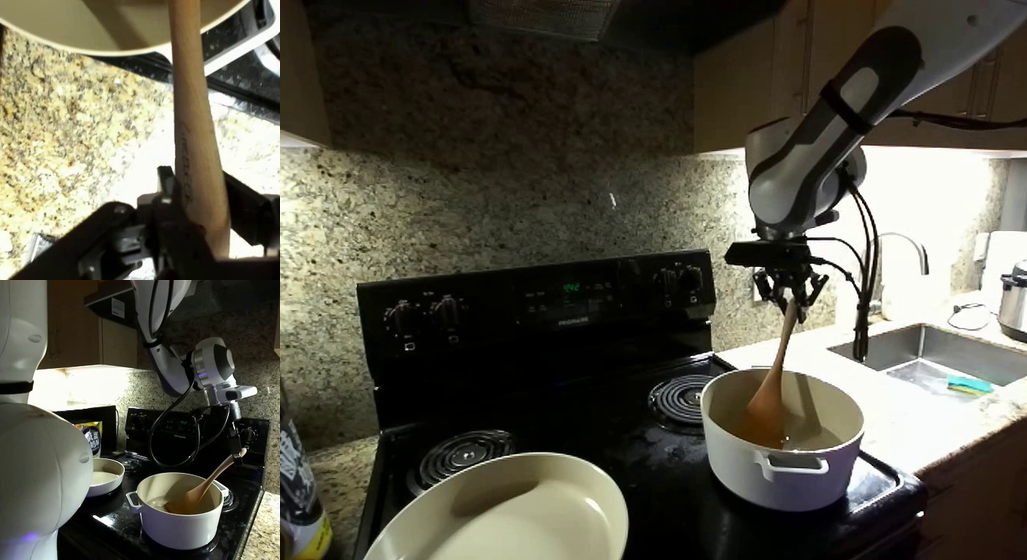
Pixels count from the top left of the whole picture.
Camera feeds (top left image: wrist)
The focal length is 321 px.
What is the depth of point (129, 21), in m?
0.239
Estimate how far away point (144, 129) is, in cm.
45.9
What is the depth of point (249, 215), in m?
0.134
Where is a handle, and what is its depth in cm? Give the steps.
Position in the image: (193, 117)
Opposite edges: (174, 132), (213, 126)
Apparent span = √((213 - 174)² + (132 - 126)²) = 39 px
Physical span ≈ 1.8 cm
Depth = focal length · physical span / apparent span = 321 · 1.8 / 39 = 14.8 cm
